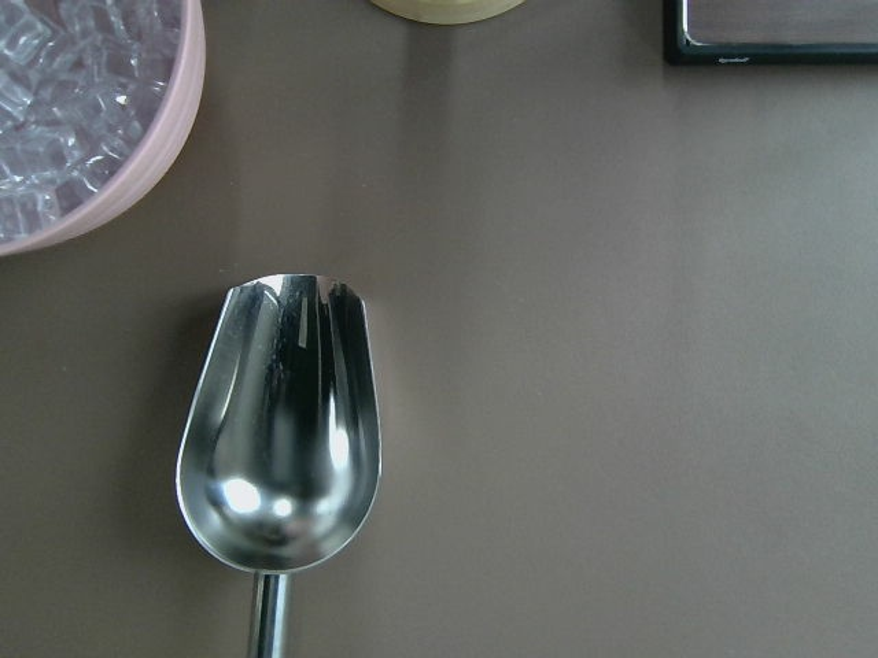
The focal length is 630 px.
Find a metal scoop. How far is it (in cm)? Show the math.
Pixel: (279, 462)
Endpoints: (177, 466), (379, 466)
Apparent size = 379 - 177 = 202 px
Real size ≈ 9.7 cm
Distance = focal length · real size / apparent size = 630 · 9.7 / 202 = 30.3 cm
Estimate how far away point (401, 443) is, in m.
0.347
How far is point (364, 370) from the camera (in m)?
0.320
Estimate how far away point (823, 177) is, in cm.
35.1
